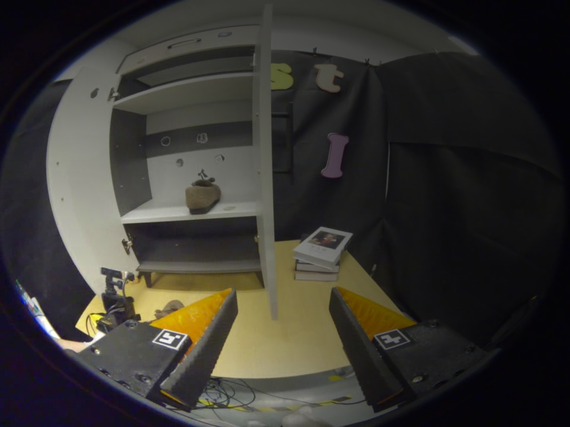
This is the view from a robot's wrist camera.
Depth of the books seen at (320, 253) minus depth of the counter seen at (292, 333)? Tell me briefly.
Around 0.266 m deeper.
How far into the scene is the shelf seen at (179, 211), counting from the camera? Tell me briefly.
It's roughly 0.530 m from the lens.
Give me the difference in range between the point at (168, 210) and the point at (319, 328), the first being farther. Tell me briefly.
The point at (168, 210) sits 0.097 m further back.
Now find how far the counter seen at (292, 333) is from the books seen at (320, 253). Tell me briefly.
~0.355 m
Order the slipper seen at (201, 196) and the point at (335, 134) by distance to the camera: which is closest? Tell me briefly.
The slipper seen at (201, 196) is in front.
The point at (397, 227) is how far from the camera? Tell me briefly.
Close to 1.032 m.
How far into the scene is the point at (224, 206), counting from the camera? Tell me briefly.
Roughly 0.586 m from the viewpoint.
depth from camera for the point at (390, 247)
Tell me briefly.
1.106 m, roughly.
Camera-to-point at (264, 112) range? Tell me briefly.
0.214 m from the camera.
